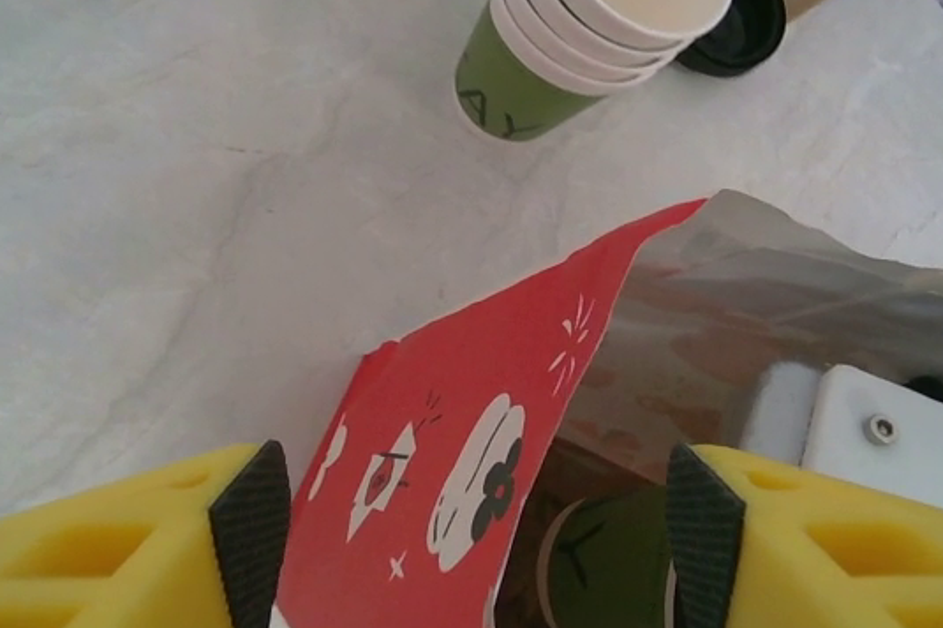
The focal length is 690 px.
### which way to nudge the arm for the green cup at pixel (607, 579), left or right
right

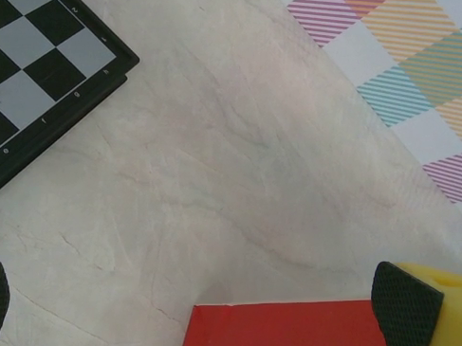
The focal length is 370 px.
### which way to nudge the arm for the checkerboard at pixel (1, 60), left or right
left

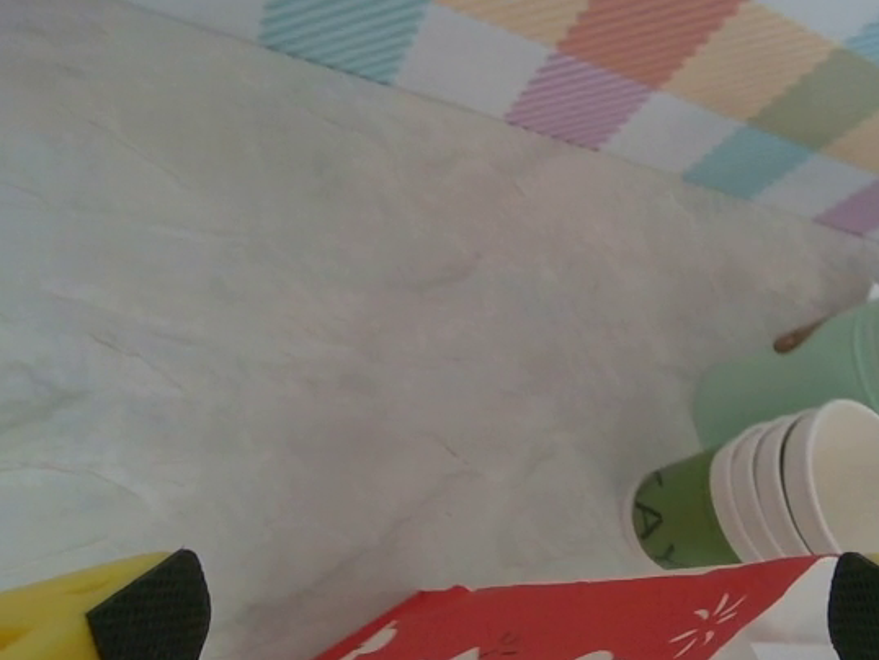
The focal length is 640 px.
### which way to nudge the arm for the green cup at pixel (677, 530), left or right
right

